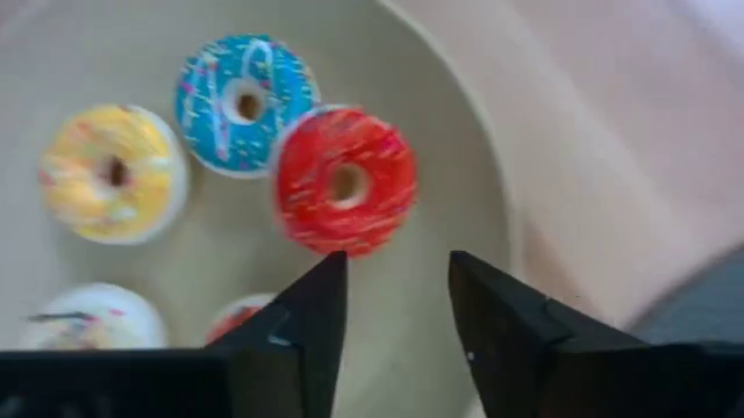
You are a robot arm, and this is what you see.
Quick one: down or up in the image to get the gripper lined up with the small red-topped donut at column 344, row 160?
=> up
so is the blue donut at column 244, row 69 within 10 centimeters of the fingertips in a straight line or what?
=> yes
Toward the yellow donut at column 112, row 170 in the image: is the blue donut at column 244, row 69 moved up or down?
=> down
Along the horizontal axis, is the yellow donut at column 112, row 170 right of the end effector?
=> no
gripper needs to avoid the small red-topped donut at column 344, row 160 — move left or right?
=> right
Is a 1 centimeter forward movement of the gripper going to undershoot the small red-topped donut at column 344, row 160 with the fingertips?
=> yes
